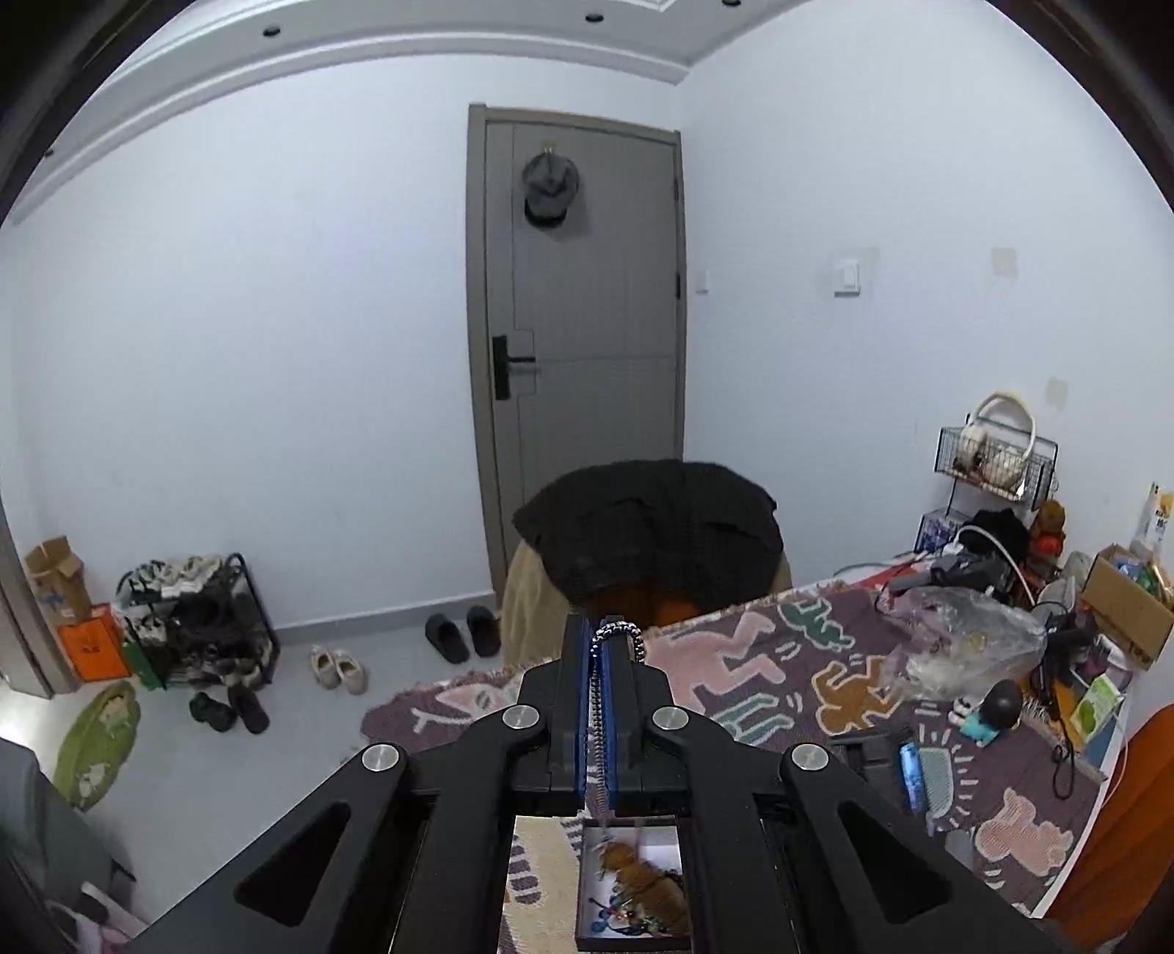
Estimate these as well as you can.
What's the end-to-end length of the black garment at pixel (695, 531)?
Lengthwise, the black garment at pixel (695, 531) comes in at around 485 mm.
Out of the black garment at pixel (695, 531) and the patterned blanket at pixel (789, 667), which is closer in?
Out of the black garment at pixel (695, 531) and the patterned blanket at pixel (789, 667), closest to the camera is the patterned blanket.
